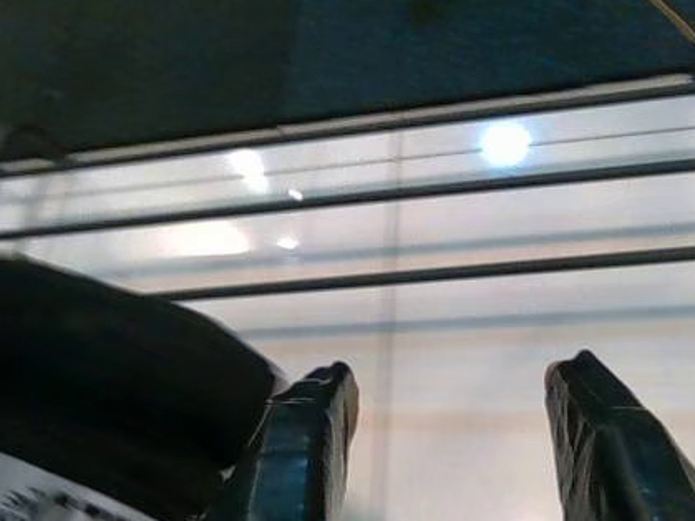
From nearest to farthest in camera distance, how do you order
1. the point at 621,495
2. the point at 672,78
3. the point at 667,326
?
the point at 621,495
the point at 667,326
the point at 672,78

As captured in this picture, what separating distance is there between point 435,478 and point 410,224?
340mm

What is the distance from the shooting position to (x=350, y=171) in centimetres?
97.7

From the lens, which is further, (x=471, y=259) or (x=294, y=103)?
(x=294, y=103)

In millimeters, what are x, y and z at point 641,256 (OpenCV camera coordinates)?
(295, -4, 662)

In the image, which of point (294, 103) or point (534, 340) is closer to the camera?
point (534, 340)

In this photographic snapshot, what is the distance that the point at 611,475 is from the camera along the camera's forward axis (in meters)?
0.07

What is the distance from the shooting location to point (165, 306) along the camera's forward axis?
325 mm

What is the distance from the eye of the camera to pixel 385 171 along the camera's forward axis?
0.96 meters

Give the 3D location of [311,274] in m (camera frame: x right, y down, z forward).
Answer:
(-0.047, 0.020, 0.899)

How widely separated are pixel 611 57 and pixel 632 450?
0.98 meters

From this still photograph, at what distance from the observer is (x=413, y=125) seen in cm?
82.3

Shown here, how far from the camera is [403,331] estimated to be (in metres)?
0.82

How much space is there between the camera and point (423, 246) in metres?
0.88

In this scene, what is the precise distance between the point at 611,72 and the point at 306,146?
0.44 meters

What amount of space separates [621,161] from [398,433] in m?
0.46

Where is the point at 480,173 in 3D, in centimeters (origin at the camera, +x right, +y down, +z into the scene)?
(18.1, -11.7, 91.7)

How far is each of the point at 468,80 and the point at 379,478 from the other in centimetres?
58.1

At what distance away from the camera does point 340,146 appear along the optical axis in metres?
1.00

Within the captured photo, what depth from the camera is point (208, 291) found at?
0.79 meters

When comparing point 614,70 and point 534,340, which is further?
point 614,70

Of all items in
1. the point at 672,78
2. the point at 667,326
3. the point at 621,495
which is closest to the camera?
the point at 621,495

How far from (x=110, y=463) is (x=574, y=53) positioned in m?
0.87
